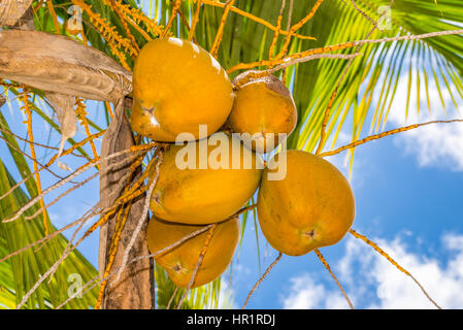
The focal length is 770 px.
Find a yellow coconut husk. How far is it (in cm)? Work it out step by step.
Location: (205, 180)
Endpoints: (150, 204), (261, 157)
Apparent size = √((261 − 150)² + (204 − 157)²) = 121 px
Actual size ≈ 21.9 cm
Depth = focal length × actual size / apparent size = 770 × 21.9 / 121 = 139.4 cm
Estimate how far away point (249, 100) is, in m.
1.422
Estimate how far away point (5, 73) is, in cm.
137.7
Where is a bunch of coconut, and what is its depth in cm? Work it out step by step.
Location: (228, 162)
Endpoints: (145, 46), (294, 255)
Apparent size = √((294 − 145)² + (255 − 46)²) = 257 px
Actual size ≈ 46.3 cm
Depth = focal length × actual size / apparent size = 770 × 46.3 / 257 = 138.7 cm
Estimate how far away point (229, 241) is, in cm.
156.2
